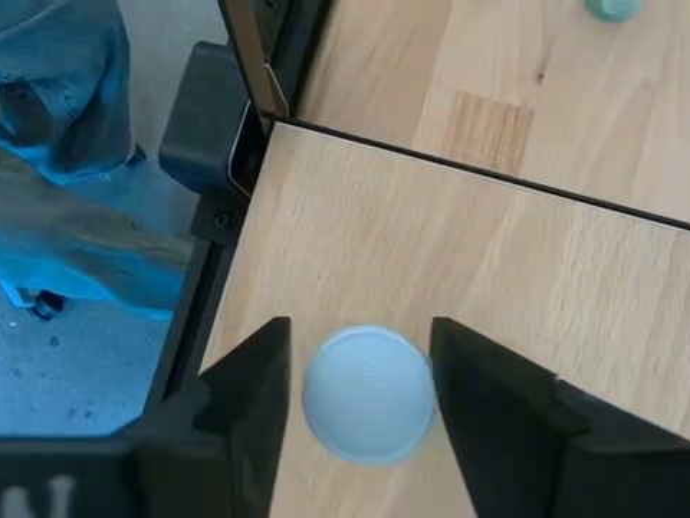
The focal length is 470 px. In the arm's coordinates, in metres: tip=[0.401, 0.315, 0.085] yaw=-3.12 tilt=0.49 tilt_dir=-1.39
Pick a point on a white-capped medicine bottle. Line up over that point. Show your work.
White-capped medicine bottle: at (364, 392)
Where the gripper would land: (362, 339)
Offset right in the image: about 0.001 m
Offset up in the image: about -0.009 m
Image right, in the arm's axes = (cos(yaw), sin(yaw)) = (cos(-3.12), sin(-3.12)) = (-1.000, -0.022)
Image up, in the arm's axes = (-sin(yaw), cos(yaw)) = (0.022, -1.000)
Move = offset right * image right + offset up * image up = 0.001 * (-1.000, -0.022) + (-0.009) * (0.022, -1.000) = (-0.001, 0.009) m
New position = tip + move = (0.401, 0.315) + (-0.001, 0.009) = (0.400, 0.324) m
Length of the move = sqrt((-0.001)^2 + 0.009^2) = 0.009 m
Lined up already (within 0.02 m)? 0.009 < 0.02, so yes
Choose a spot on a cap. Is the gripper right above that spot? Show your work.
Cap: at (423, 389)
Where the gripper would land: (362, 339)
Offset right in the image: about 0.012 m
Offset up in the image: about -0.008 m
Image right, in the arm's axes = (cos(yaw), sin(yaw)) = (cos(-3.12), sin(-3.12)) = (-1.000, -0.022)
Image up, in the arm's axes = (-sin(yaw), cos(yaw)) = (0.022, -1.000)
Move = offset right * image right + offset up * image up = 0.012 * (-1.000, -0.022) + (-0.008) * (0.022, -1.000) = (-0.012, 0.008) m
New position = tip + move = (0.401, 0.315) + (-0.012, 0.008) = (0.389, 0.323) m
Length of the move = sqrt((-0.012)^2 + 0.008^2) = 0.014 m
Lined up (within 0.02 m)? 0.014 < 0.02, so yes
